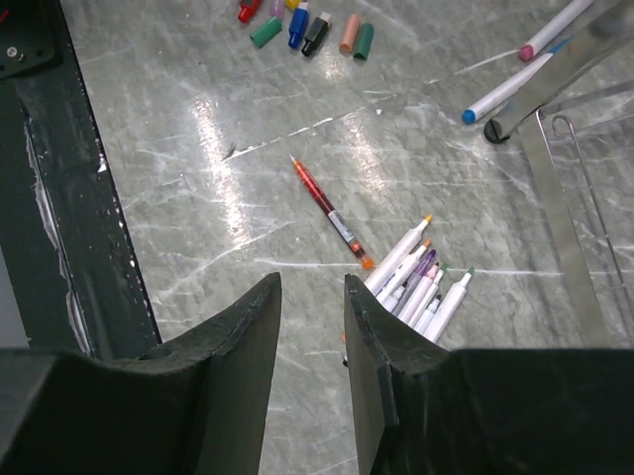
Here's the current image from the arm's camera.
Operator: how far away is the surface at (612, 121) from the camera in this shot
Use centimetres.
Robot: Approx. 33.5 cm
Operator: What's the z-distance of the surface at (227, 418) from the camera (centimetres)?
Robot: Approx. 7.6 cm
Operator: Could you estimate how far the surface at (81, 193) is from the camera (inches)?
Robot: Approx. 14.3 in
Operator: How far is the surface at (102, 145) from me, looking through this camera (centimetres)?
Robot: Approx. 36.9 cm
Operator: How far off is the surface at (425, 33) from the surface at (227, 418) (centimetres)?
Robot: Approx. 37.4 cm
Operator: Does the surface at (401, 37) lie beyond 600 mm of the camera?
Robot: No
